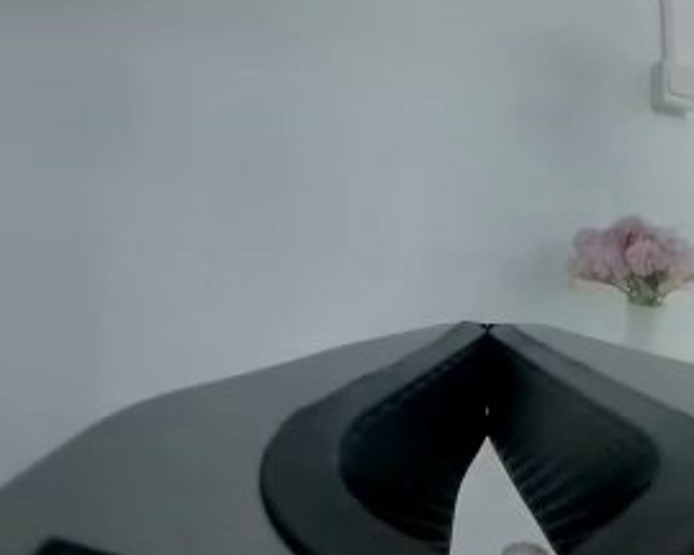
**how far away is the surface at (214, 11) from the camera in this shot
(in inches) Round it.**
That's 23 inches.

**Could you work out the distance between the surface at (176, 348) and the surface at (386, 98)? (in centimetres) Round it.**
The distance is about 54 centimetres.

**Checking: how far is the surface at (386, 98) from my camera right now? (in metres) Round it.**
0.58 metres from the camera.

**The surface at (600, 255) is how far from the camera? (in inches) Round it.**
Close to 18 inches.

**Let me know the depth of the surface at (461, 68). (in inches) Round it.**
I'd estimate 22 inches.

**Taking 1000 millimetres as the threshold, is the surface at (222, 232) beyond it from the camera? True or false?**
false

